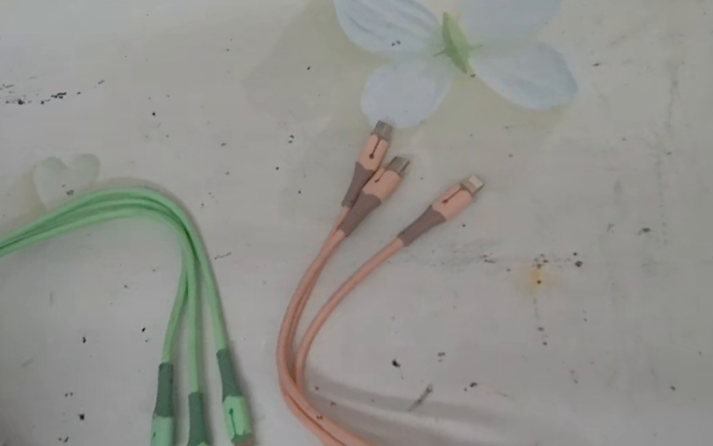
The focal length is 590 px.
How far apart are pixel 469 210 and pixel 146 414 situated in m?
0.15

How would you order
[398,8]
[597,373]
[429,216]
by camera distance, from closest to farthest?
[597,373]
[429,216]
[398,8]

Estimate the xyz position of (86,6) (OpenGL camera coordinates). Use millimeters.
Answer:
(-146, 108, -301)

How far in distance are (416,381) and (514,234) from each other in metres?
0.07

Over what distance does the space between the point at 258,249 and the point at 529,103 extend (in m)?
0.13

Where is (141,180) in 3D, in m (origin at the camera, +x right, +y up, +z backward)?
(-0.100, 0.018, -0.261)

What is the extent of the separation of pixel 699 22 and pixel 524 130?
86mm

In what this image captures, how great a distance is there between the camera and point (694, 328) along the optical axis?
0.22m

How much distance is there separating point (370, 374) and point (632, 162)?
129 mm

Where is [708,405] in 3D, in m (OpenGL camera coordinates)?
(0.115, -0.057, -0.214)

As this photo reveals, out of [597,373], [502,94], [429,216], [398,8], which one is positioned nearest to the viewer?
[597,373]

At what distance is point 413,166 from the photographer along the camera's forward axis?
0.25 meters

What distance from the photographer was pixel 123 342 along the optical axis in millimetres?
235

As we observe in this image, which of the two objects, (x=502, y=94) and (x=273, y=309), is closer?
(x=273, y=309)

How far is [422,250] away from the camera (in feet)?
0.79

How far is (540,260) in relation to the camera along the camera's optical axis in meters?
0.23

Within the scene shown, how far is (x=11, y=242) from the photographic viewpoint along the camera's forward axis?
0.834 ft

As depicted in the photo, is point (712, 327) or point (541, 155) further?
point (541, 155)

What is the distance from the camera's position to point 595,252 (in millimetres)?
235

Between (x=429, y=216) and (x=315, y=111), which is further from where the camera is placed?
(x=315, y=111)

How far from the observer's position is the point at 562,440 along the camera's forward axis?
0.21 meters

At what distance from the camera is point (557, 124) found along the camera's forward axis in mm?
256

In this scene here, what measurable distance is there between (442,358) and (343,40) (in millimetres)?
143
